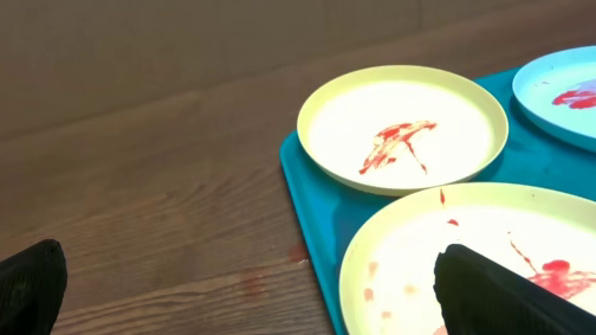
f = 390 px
1. If the tray at x=541, y=161 swapped spots with whatever lies at the centre of the frame, would the tray at x=541, y=161 head left or right?
a) right b) left
b
2. Suppose the tray at x=541, y=161 gets bumped rightward in the photo. Does that move it toward the centre?
a) yes b) no
b
